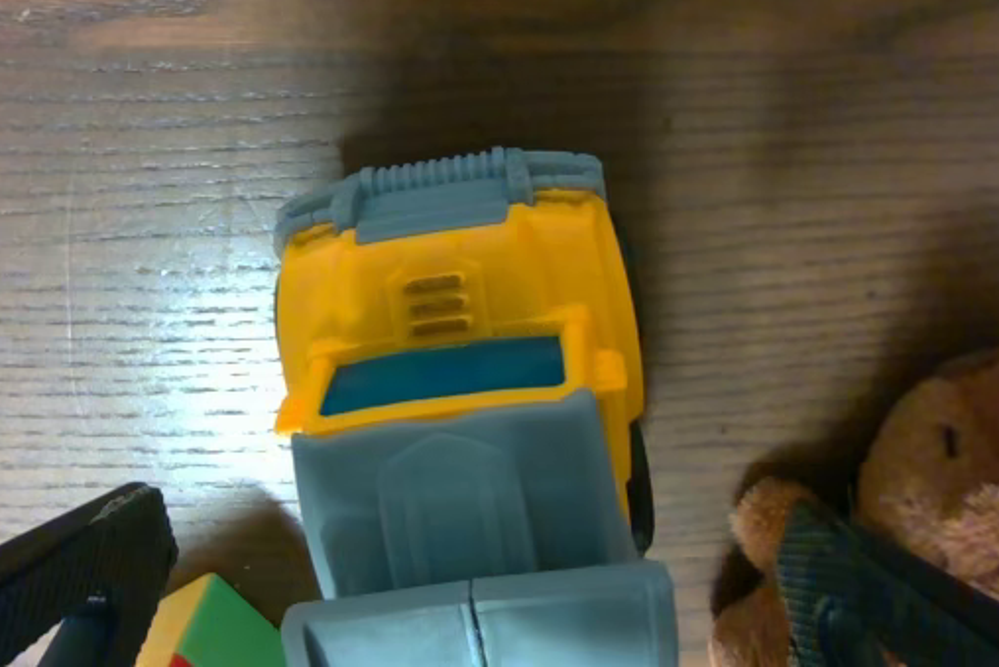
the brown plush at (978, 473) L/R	right
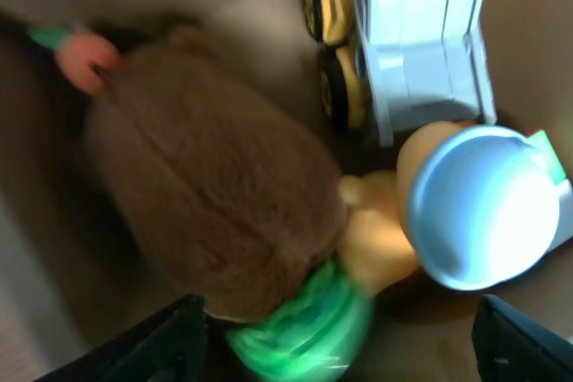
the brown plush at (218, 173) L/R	left
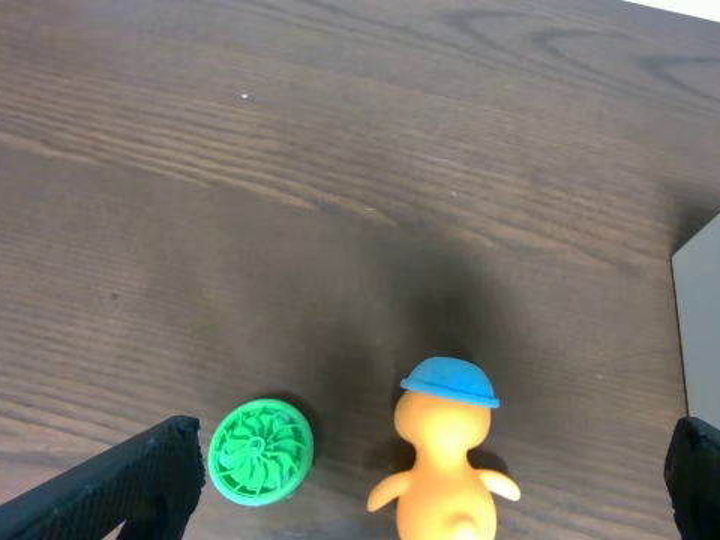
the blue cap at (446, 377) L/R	right
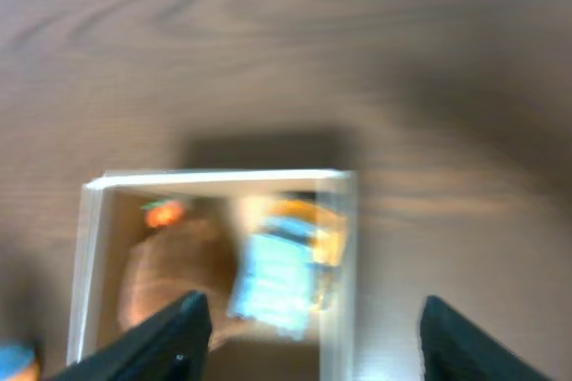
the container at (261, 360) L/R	left
